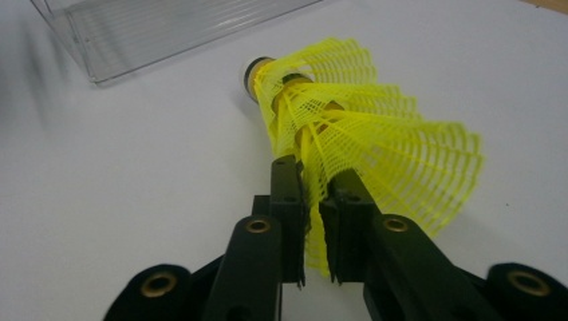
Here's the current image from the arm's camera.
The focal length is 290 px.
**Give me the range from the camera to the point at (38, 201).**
152 millimetres

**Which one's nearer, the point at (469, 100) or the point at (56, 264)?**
The point at (56, 264)

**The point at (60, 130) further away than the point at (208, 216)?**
Yes

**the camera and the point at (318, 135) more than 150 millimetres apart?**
No

